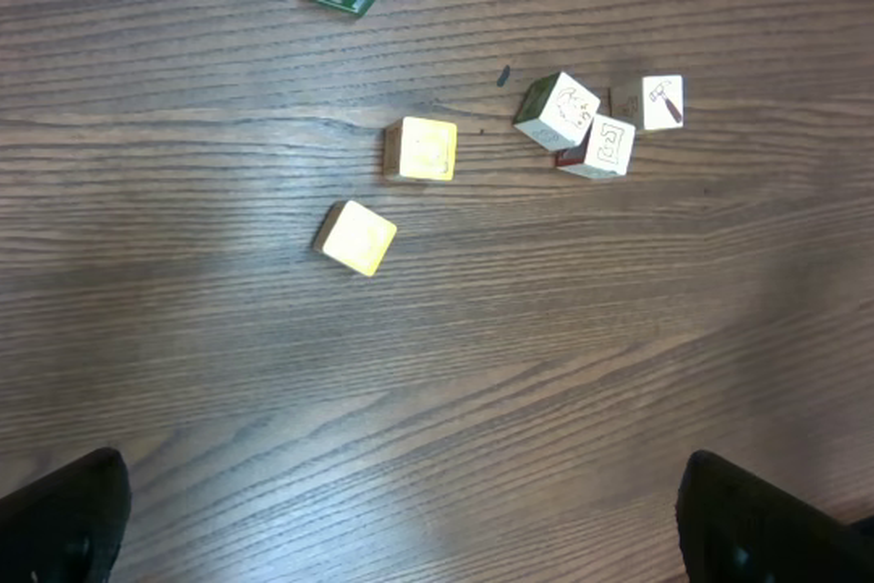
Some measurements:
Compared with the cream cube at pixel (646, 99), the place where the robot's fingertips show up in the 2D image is lower.
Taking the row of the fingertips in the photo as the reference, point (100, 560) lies below it.
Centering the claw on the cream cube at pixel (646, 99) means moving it 14.8 cm to the right and 3.9 cm up.
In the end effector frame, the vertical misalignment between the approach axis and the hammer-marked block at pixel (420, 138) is 2.5 cm up.
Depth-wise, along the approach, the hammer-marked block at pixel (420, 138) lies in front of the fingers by 20.3 cm.
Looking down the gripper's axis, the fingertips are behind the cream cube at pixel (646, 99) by 25.4 cm.
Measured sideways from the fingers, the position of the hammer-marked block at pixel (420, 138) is 1.3 cm to the right.
